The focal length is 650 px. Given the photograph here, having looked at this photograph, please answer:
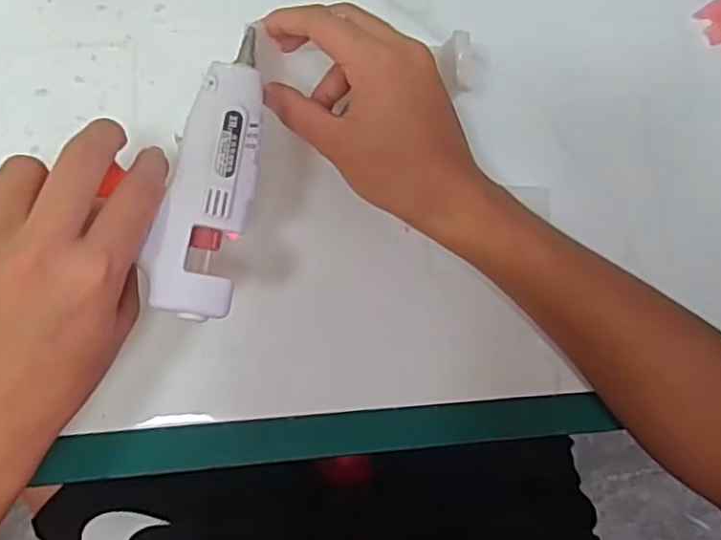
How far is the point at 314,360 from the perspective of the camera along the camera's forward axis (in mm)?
389

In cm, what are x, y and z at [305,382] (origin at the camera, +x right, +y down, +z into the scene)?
(-3.1, 6.3, 38.8)

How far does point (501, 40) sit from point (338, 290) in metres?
0.19

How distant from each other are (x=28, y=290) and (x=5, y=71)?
0.21 m

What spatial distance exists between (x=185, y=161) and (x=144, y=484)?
1.003 feet

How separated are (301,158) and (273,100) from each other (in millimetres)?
48

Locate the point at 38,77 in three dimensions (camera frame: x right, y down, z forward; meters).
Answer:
(-0.193, -0.117, 0.385)

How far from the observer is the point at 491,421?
1.305ft

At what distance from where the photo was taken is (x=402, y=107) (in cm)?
30.3

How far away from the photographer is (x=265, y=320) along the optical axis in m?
0.38

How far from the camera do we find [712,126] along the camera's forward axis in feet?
1.31

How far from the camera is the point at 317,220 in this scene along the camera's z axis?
15.28 inches

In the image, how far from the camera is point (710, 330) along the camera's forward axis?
33.9cm

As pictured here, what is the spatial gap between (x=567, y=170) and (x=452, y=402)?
0.512 ft

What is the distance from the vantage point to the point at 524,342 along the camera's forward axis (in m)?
0.39

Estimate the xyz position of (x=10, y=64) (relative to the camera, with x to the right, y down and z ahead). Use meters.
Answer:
(-0.210, -0.125, 0.384)

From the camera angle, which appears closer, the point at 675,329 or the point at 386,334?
the point at 675,329

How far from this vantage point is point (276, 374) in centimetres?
38.6

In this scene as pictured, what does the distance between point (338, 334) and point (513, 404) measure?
11.1 centimetres

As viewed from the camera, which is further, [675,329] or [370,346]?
[370,346]
